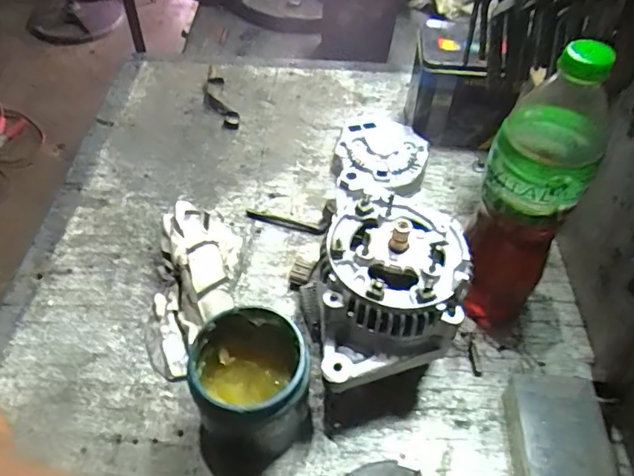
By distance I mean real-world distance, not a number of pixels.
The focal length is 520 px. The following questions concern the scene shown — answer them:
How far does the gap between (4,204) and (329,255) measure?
1720mm

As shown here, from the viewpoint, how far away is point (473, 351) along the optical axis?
50.2cm

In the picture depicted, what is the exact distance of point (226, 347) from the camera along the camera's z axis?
1.401 ft

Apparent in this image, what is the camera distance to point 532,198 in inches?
15.51

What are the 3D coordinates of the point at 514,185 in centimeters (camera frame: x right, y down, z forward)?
(14.9, -4.0, 39.5)

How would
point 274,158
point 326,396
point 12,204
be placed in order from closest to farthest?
point 326,396
point 274,158
point 12,204

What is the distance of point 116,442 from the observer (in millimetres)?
437

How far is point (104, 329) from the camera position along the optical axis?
50.4cm

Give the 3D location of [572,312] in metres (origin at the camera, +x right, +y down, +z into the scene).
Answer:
(0.262, 0.076, 0.535)

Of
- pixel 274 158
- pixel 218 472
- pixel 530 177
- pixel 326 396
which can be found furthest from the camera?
pixel 274 158

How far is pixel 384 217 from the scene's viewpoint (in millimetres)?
420

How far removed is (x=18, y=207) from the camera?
176.9cm

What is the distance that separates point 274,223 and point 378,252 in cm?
21.7

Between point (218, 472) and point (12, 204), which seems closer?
point (218, 472)

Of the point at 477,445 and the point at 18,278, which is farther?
the point at 18,278

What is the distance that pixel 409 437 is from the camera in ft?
1.470

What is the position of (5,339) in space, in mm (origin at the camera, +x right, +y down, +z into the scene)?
(-295, 96, 496)

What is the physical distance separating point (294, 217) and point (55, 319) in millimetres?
268

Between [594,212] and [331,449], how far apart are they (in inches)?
13.26

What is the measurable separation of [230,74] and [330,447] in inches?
21.41

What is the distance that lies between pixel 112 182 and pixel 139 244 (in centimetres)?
10.7

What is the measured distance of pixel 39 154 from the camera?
1.831 meters

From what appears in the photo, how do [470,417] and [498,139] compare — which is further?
[470,417]
